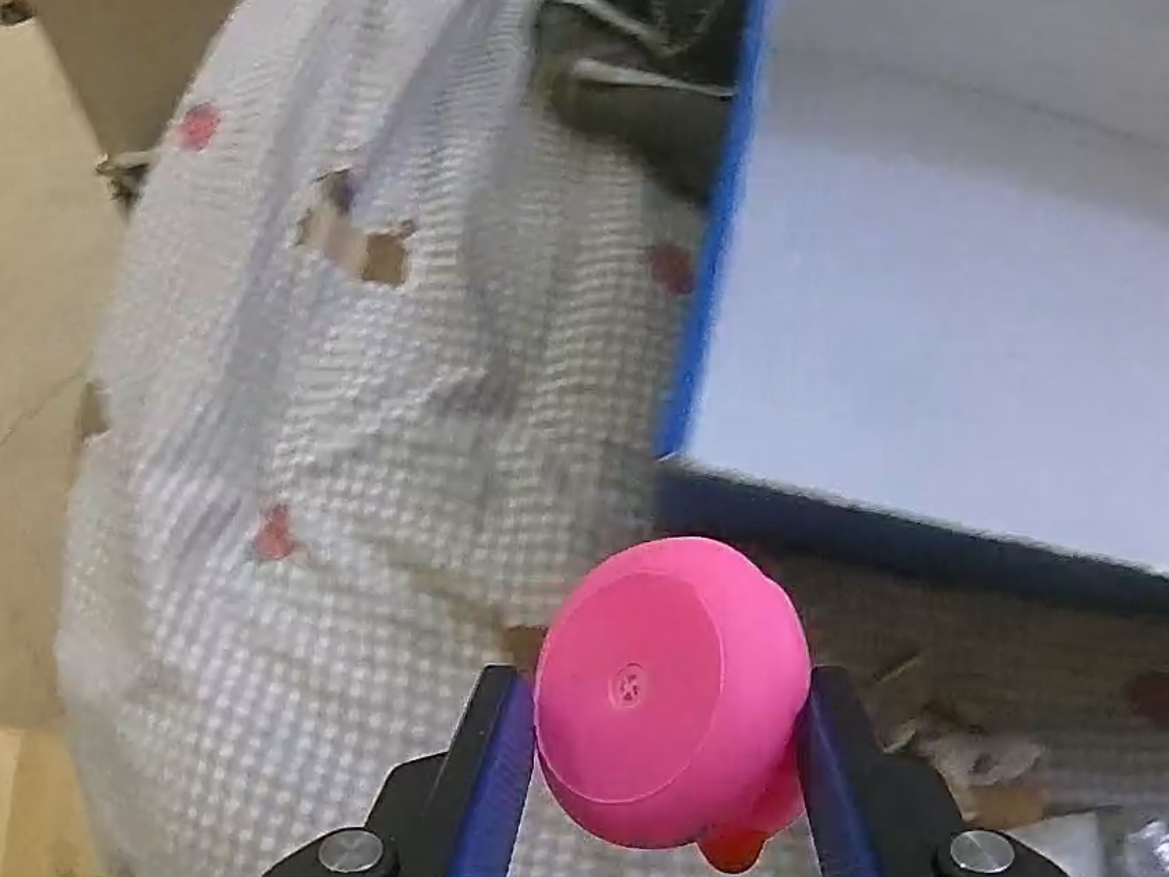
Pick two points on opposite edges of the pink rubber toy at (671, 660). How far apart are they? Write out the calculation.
Real size ≈ 4.5 cm
Edges: (658, 849), (680, 537)
Size in the image = sqrt((680 - 658)^2 + (849 - 537)^2) = 313 px
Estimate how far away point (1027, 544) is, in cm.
18.1
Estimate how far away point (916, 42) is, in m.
0.32
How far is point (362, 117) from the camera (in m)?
0.35
